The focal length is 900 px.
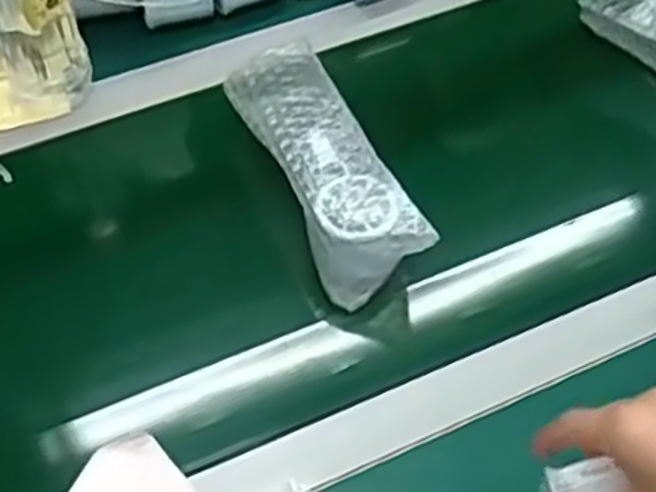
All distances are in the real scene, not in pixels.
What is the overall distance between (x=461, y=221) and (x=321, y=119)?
0.641 metres

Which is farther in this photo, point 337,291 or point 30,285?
point 30,285

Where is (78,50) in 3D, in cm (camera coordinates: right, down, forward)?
(-19.9, -15.6, 71.9)

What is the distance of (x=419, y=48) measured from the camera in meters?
1.213

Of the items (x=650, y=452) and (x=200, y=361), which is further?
(x=200, y=361)

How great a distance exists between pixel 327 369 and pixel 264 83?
21.6cm

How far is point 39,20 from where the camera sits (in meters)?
0.648

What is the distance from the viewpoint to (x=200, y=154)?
93.2 cm

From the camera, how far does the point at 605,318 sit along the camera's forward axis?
664 mm

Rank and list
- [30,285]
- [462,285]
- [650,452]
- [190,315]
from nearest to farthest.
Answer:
[650,452], [462,285], [30,285], [190,315]

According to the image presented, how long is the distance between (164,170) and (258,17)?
195 millimetres

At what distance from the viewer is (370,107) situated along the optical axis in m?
1.275

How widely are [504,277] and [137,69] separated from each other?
13.89 inches

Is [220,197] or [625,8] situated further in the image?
[220,197]

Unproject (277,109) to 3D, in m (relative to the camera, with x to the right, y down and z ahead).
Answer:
(-0.037, -0.100, 0.656)

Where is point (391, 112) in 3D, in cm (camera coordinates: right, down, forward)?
(8.9, -18.7, 126.6)

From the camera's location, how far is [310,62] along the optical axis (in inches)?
27.10

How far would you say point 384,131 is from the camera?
1278mm

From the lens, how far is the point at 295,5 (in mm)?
816

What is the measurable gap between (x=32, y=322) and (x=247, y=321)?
9.48 inches

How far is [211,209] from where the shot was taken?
963mm

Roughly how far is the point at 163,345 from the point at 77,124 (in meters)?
0.369

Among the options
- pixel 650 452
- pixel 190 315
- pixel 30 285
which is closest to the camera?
pixel 650 452
